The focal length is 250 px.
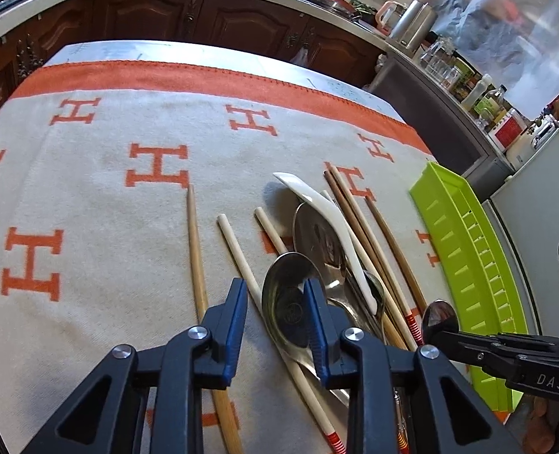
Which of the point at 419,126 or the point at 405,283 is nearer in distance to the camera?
the point at 405,283

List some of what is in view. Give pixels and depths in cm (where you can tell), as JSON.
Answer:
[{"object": "pale chopstick", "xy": [246, 273]}, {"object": "small steel spoon", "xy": [439, 316], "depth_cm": 14.0}, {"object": "fuzzy cream blanket", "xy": [89, 212], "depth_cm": 12.4}, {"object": "big steel spoon", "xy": [291, 306], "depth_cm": 12.8}]

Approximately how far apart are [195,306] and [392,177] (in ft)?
0.864

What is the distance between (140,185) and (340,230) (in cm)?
13.7

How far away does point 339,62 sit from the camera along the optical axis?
0.843 metres

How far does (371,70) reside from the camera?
35.07 inches

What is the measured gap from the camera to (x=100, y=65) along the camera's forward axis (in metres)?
0.201

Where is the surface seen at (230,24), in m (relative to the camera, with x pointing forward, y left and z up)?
(0.618, 0.153, 0.664)

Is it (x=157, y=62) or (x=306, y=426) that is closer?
(x=306, y=426)

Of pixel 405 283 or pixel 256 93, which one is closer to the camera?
pixel 405 283

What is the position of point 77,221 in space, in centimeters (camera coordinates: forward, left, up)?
(11.7, 12.3, 0.3)

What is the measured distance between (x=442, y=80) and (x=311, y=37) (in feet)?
1.764

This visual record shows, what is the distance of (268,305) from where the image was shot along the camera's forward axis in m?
0.127

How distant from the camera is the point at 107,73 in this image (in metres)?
0.198

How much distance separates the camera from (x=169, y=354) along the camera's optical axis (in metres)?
0.066

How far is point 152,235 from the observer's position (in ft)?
0.446

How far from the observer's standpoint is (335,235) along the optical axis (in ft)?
0.532

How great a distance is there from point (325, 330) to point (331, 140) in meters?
0.235
